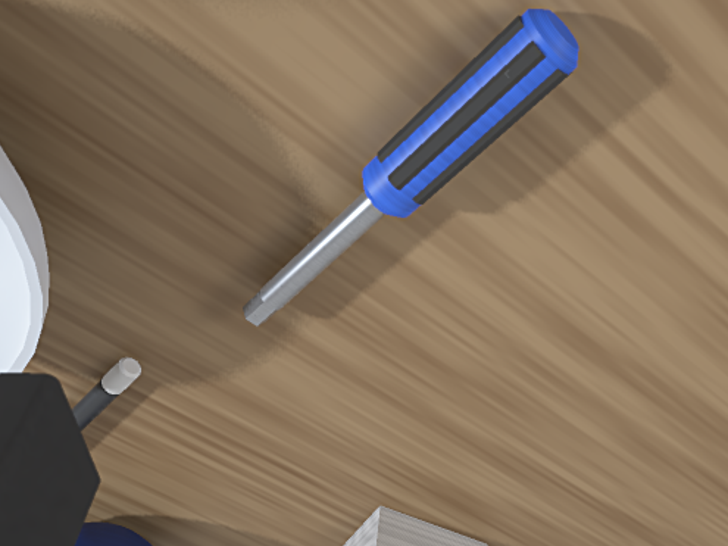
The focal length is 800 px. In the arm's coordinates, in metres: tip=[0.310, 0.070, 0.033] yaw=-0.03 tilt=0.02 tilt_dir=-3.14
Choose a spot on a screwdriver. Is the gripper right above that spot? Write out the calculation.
Screwdriver: at (437, 143)
Where the gripper would land: (450, 30)
Offset right in the picture ≈ -0.001 m
Offset up in the picture ≈ -0.020 m
Picture right, in the arm's axes = (cos(yaw), sin(yaw)) = (cos(-0.03), sin(-0.03)) = (1.000, -0.030)
Picture up, in the arm's axes = (-sin(yaw), cos(yaw)) = (0.030, 1.000)
Move = offset right × picture right + offset up × picture up = -0.001 × (1.000, -0.030) + (-0.020) × (0.030, 1.000) = (-0.002, -0.020) m
New position = tip + move = (0.310, 0.070) + (-0.002, -0.020) = (0.308, 0.050) m
Distance to move = √((-0.002)² + (-0.020)²) = 0.02010 m
Lined up (within 0.02 m)? 0.02010 ≥ 0.02, so no
